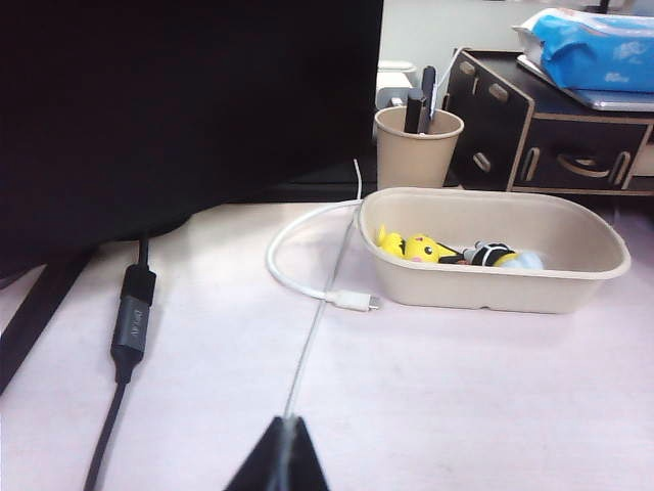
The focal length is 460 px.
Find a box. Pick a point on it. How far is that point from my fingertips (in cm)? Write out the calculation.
Where the fingertips would meet: pixel (290, 432), depth ≈ 9.5 cm
Box: pixel (582, 253), depth ≈ 35.3 cm
Ahead = object depth − fingertip depth = 35.3 − 9.5 = 25.8 cm
Right of the fingertips ≈ 19.6 cm
Down from the fingertips ≈ -3.3 cm
Straight-line distance = √(ahead² + right² + down²) = √(25.8² + 19.6² + (-3.3)²) = 32.6 cm
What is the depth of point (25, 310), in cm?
30.4
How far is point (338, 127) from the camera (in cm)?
39.0
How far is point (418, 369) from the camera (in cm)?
28.5
